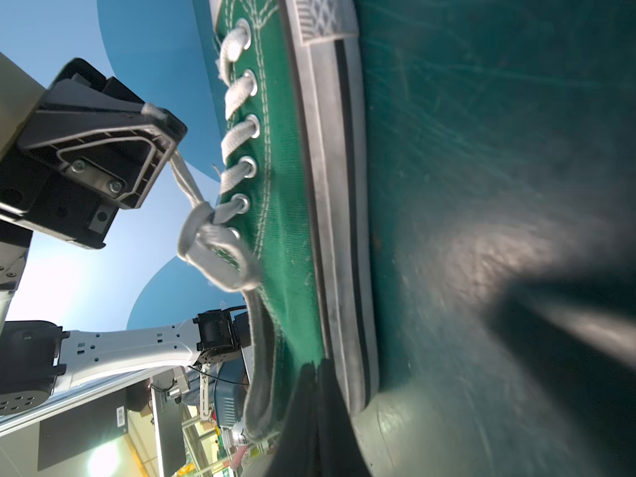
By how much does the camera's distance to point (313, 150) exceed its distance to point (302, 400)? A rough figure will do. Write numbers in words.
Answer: twenty-five millimetres
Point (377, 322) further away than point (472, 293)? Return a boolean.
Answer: true
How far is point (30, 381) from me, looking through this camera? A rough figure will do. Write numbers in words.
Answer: three hundred seventy-six millimetres
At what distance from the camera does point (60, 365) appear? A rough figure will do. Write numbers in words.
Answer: four hundred four millimetres
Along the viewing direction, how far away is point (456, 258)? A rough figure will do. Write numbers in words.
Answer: eighty-six millimetres
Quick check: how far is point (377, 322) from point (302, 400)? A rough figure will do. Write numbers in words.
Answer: seventy-six millimetres
